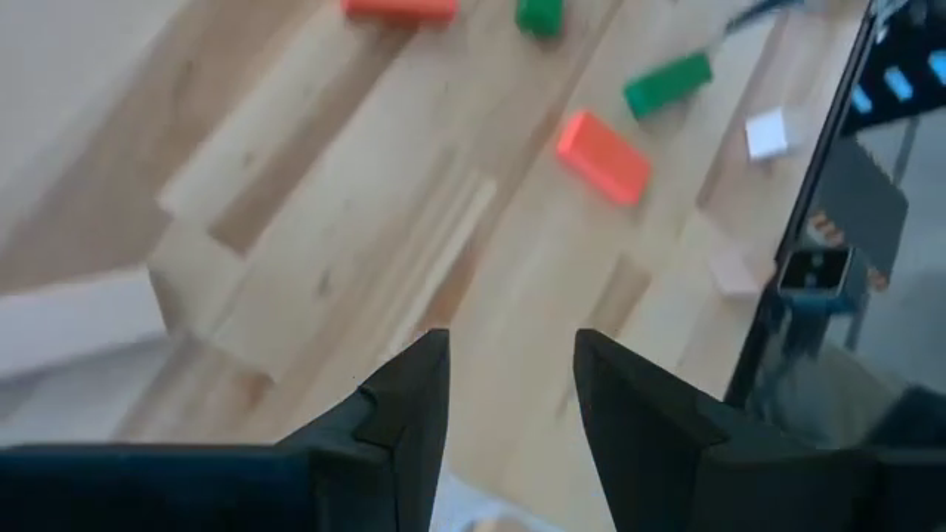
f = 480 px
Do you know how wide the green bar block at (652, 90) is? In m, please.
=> 0.024 m
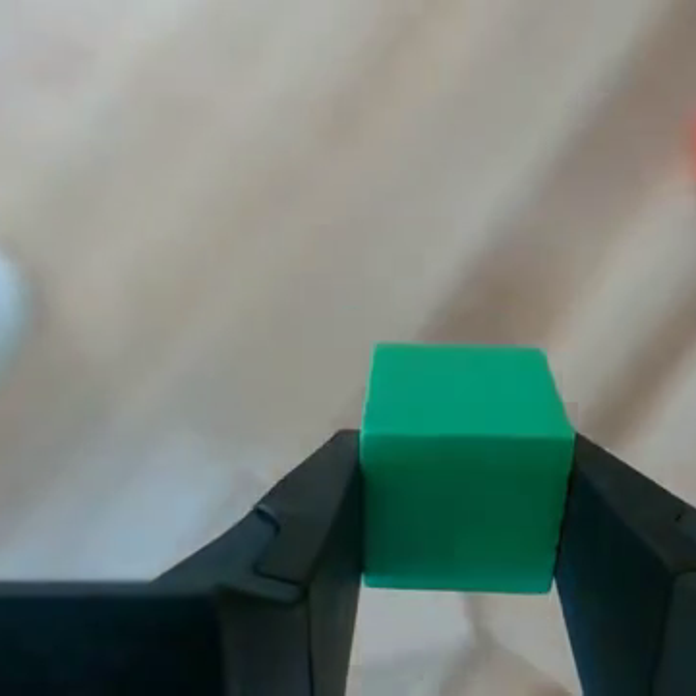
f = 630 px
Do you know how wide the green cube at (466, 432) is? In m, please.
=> 0.030 m
